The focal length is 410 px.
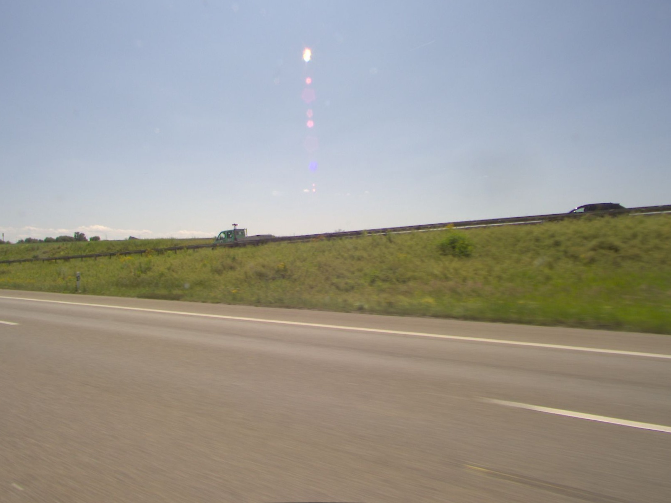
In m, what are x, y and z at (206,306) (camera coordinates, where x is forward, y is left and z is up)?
(14.40, 4.58, -1.89)

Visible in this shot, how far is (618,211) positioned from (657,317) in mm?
14085

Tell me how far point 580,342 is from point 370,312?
20.0 feet

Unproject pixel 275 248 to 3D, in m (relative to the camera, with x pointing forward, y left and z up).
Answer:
(28.15, 4.12, 0.18)

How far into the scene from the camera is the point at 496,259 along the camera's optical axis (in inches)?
772

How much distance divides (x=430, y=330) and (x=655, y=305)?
6.38m

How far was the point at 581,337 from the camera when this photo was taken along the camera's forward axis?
8.91 m

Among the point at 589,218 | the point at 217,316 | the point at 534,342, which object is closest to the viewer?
the point at 534,342

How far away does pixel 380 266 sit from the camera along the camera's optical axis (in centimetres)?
2153

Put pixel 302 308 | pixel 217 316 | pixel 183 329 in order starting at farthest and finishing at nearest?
pixel 302 308
pixel 217 316
pixel 183 329

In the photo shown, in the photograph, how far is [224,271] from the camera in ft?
83.8

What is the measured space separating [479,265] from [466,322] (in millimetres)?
8649

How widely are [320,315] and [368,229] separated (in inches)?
631

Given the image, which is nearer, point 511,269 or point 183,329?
point 183,329

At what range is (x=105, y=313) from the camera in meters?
12.1

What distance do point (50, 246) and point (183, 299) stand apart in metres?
63.0

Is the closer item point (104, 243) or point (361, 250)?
point (361, 250)

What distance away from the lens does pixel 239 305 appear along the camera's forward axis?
14.8m

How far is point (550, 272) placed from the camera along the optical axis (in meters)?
16.9

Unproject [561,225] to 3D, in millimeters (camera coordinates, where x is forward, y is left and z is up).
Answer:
(22314, -11824, 1319)

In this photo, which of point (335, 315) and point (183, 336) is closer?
point (183, 336)

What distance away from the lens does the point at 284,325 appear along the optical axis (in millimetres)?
10162

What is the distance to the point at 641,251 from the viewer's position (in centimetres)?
1764
